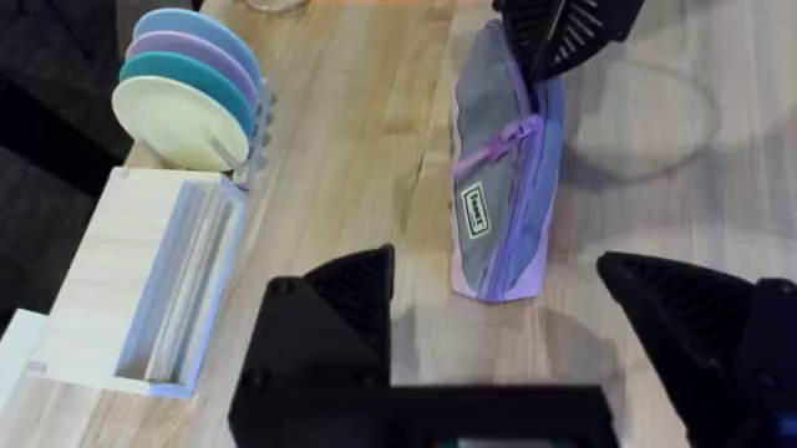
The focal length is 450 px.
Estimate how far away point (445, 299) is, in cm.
37.2
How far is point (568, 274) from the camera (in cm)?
36.5
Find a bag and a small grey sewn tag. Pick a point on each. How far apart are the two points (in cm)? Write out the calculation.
Bag: pixel (507, 138), depth: about 31.6 cm
Small grey sewn tag: pixel (475, 204), depth: about 33.9 cm
Offset across the image: about 4.8 cm
Depth offset = 33.9 - 31.6 = 2.3 cm
Straight-line distance = sqrt(offset across the image^2 + depth offset^2) = sqrt(4.8^2 + 2.3^2) = 5.3 cm
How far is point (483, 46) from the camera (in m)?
0.38
